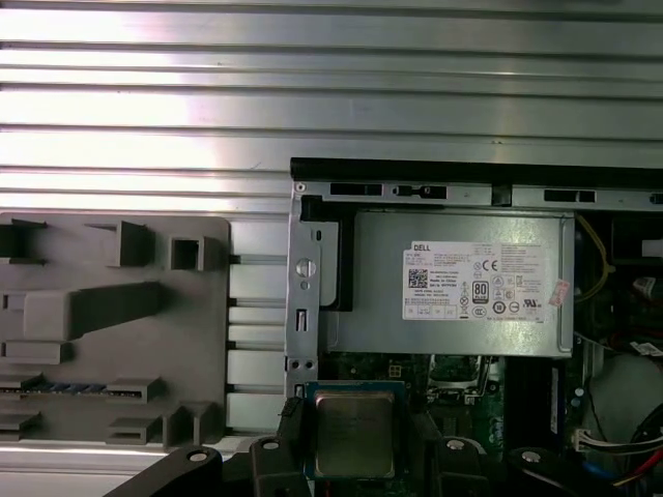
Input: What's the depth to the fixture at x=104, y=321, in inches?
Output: 11.0
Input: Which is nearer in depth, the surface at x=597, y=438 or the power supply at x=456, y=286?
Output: power supply at x=456, y=286
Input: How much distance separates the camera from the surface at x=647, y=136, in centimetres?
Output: 38.1
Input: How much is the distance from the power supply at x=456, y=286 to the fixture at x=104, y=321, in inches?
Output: 9.1
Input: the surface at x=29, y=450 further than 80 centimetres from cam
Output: no
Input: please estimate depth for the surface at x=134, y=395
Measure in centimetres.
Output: 35.2
